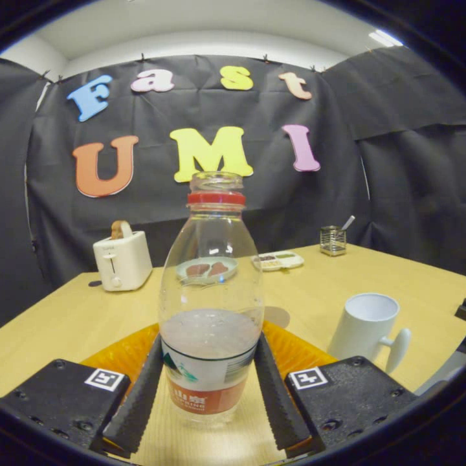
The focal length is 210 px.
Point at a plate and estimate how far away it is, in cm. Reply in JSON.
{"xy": [203, 279], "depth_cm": 9.5}
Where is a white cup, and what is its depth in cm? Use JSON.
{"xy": [370, 311], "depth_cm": 17.8}
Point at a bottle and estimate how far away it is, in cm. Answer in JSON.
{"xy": [211, 309], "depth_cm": 9.3}
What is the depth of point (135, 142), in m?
0.797
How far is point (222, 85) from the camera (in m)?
0.818
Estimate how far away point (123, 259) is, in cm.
53.8
